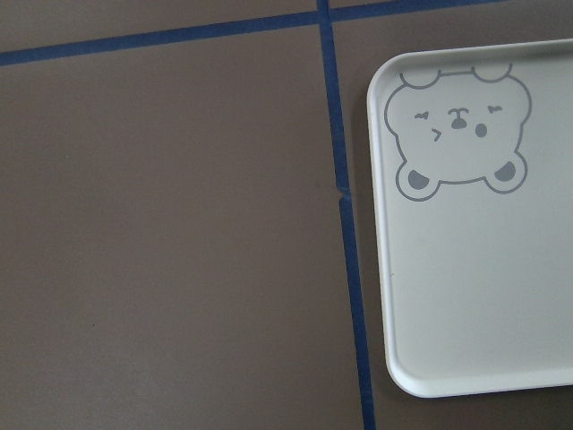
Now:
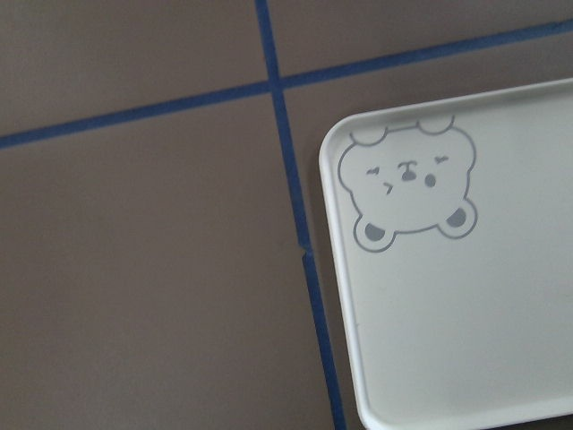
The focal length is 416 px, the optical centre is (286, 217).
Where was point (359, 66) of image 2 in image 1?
[416, 3]
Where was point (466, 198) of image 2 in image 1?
[516, 151]
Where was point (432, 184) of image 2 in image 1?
[483, 135]
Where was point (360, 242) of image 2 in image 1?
[402, 189]
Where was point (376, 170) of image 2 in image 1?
[425, 115]
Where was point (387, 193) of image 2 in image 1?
[434, 140]
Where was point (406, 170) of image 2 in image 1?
[456, 117]
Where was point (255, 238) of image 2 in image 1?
[292, 178]
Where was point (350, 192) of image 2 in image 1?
[396, 135]
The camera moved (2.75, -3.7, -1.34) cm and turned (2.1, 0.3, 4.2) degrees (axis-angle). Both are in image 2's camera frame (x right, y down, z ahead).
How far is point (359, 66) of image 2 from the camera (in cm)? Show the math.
Match in image 1: (416, 3)
Lens distortion: small
With the camera's turn undone = (416, 3) rotated by (-2.1, -0.3, -4.2) degrees = (396, 14)
Disparity in y = 14 − 66 = -52 px
Pixels from centre = 14 − 217 = -203 px
Depth = (focal length × move down − pixels from centre × move ahead) / disparity = (416 × (-3.7) − (-203) × (-1.34)) / (-52) = (-1539.2 − 272.02) / (-52) = -1811.22 / (-52) = 34.8 cm
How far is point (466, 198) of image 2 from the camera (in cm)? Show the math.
Match in image 1: (516, 151)
Lens distortion: small
With the camera's turn undone = (516, 151) rotated by (-2.1, -0.3, -4.2) degrees = (507, 150)
Disparity in y = 150 − 198 = -48 px
Pixels from centre = 150 − 217 = -67 px
Depth = (focal length × move down − pixels from centre × move ahead) / disparity = (416 × (-3.7) − (-67) × (-1.34)) / (-48) = (-1539.2 − 89.78) / (-48) = -1628.98 / (-48) = 33.9 cm
